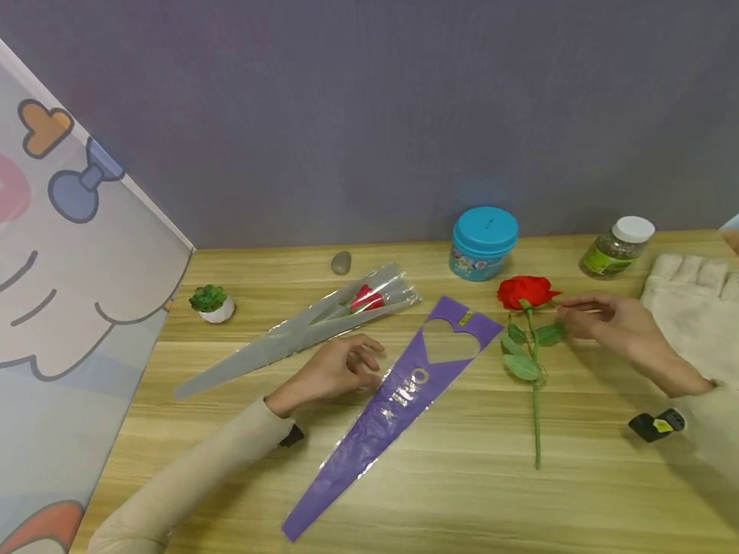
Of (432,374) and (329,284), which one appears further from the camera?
(329,284)

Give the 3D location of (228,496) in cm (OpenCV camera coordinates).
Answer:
(-18.8, 32.3, 44.4)

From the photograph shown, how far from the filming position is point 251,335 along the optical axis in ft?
1.94

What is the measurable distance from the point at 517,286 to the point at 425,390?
8.98 inches

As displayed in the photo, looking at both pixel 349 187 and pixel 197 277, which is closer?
pixel 349 187

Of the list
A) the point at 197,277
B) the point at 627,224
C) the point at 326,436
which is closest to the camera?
the point at 326,436

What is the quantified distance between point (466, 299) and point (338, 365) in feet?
0.90

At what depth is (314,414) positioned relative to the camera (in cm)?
51.0

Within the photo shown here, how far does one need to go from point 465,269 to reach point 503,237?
8.5cm

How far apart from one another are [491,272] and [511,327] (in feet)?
0.35

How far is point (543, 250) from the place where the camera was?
2.373 ft

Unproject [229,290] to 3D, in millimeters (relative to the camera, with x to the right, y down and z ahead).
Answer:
(-279, 29, 668)

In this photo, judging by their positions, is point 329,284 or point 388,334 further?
point 329,284

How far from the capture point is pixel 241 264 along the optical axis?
0.71 metres

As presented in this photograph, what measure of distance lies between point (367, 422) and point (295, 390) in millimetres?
142

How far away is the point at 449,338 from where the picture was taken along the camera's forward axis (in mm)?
574

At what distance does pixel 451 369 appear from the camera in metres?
0.54

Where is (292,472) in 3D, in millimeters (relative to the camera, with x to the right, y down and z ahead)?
(-105, 298, 468)

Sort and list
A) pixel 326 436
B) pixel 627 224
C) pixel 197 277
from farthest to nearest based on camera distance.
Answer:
pixel 197 277 → pixel 627 224 → pixel 326 436

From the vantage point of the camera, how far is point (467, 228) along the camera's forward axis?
0.57 m

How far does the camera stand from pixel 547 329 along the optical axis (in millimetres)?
565

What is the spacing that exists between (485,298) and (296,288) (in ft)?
1.10

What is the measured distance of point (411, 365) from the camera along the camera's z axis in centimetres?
54.9
